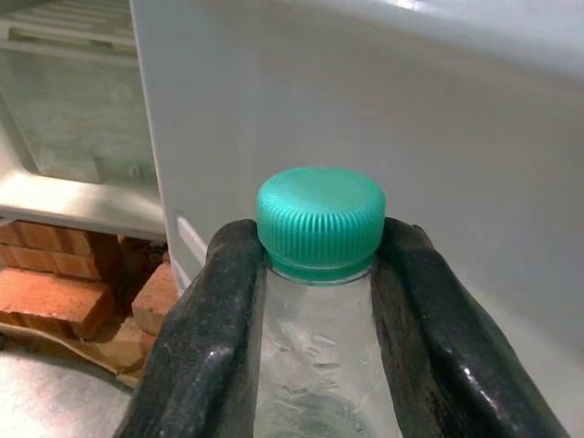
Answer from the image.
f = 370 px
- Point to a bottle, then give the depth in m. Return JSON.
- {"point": [315, 364], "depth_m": 0.105}
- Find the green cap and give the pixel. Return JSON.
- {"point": [318, 222]}
